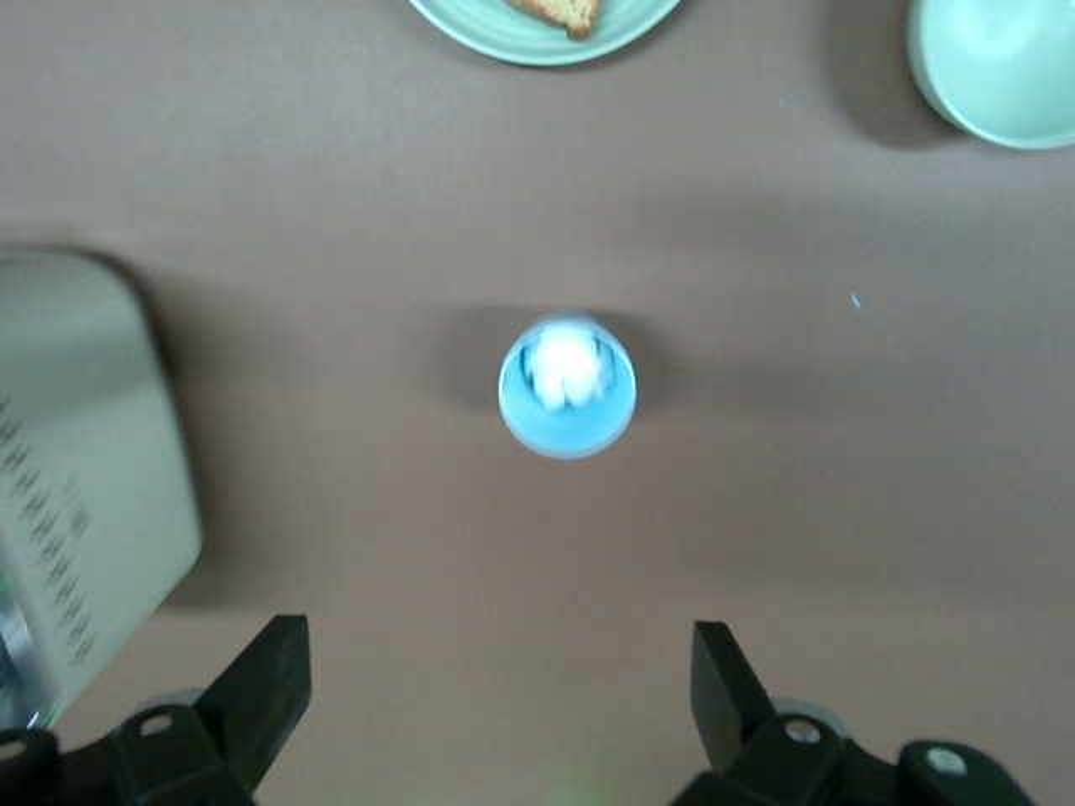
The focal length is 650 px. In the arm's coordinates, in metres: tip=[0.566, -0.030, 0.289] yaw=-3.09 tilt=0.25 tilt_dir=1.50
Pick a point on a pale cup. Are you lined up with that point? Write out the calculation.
Pale cup: at (570, 387)
Where the gripper would land: (537, 372)
Error right in the picture ≈ 0.020 m
Error up in the picture ≈ -0.009 m
Picture right, in the arm's axes = (cos(yaw), sin(yaw)) = (cos(-3.09), sin(-3.09)) = (-0.999, -0.052)
Picture up, in the arm's axes = (-sin(yaw), cos(yaw)) = (0.052, -0.999)
Move = error right × picture right + error up × picture up = 0.020 × (-0.999, -0.052) + (-0.009) × (0.052, -0.999) = (-0.020, 0.008) m
New position = tip + move = (0.566, -0.030) + (-0.020, 0.008) = (0.546, -0.022) m
Length of the move = √((-0.020)² + 0.008²) = 0.022 m
Lined up (within 0.02 m)? 0.022 ≥ 0.02, so no
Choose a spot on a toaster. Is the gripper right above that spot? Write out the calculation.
Toaster: at (84, 487)
Where the gripper would land: (537, 372)
Error right in the picture ≈ -0.255 m
Error up in the picture ≈ -0.043 m
Picture right, in the arm's axes = (cos(yaw), sin(yaw)) = (cos(-3.09), sin(-3.09)) = (-0.999, -0.052)
Picture up, in the arm's axes = (-sin(yaw), cos(yaw)) = (0.052, -0.999)
Move = error right × picture right + error up × picture up = -0.255 × (-0.999, -0.052) + (-0.043) × (0.052, -0.999) = (0.253, 0.056) m
New position = tip + move = (0.566, -0.030) + (0.253, 0.056) = (0.819, 0.026) m
Length of the move = √(0.253² + 0.056²) = 0.259 m
Lined up (within 0.02 m)? 0.259 ≥ 0.02, so no
